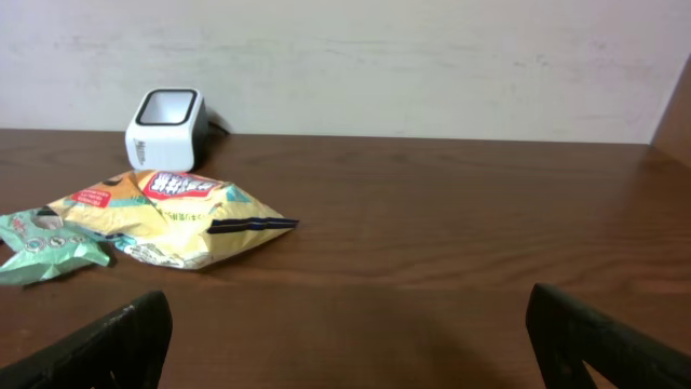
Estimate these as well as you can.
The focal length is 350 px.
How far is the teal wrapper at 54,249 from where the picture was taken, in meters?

0.311m

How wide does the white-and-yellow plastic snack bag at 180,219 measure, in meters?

0.095m

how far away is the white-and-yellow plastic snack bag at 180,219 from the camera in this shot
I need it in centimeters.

32.6cm

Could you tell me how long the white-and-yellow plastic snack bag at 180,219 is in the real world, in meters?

0.223m

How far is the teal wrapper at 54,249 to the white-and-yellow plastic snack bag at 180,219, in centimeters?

11.1cm

